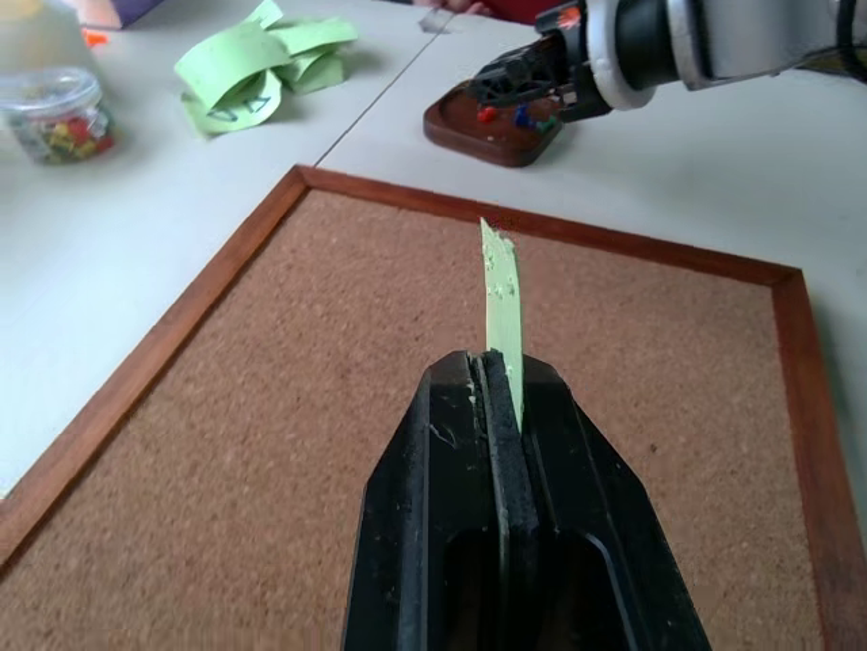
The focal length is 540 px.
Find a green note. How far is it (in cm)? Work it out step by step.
Location: (251, 105)
Opposite edges: (191, 119), (281, 92)
Size in pixels = √((281 − 191)² + (119 − 92)²) = 94 px
Real size ≈ 6.5 cm
Distance = focal length × real size / size in pixels = 540 × 6.5 / 94 = 37.3 cm
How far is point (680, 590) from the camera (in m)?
0.053
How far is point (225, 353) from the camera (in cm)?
23.9
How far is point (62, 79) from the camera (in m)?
0.333
